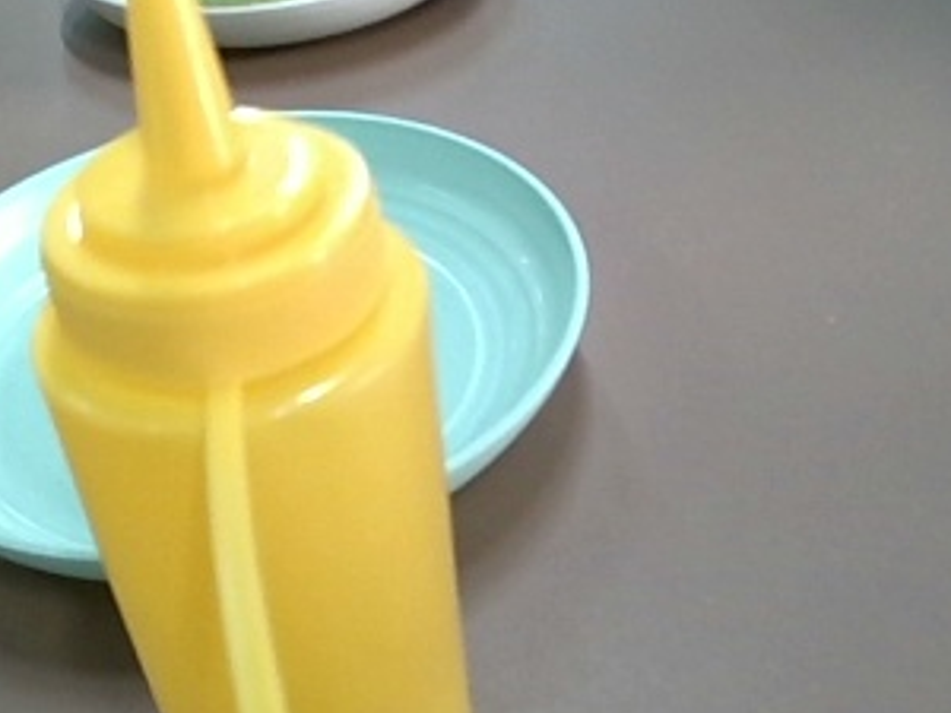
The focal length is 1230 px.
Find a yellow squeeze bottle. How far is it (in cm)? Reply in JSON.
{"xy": [236, 375], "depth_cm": 12.5}
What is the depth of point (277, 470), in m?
0.131
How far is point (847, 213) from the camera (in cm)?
38.3
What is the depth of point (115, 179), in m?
0.131
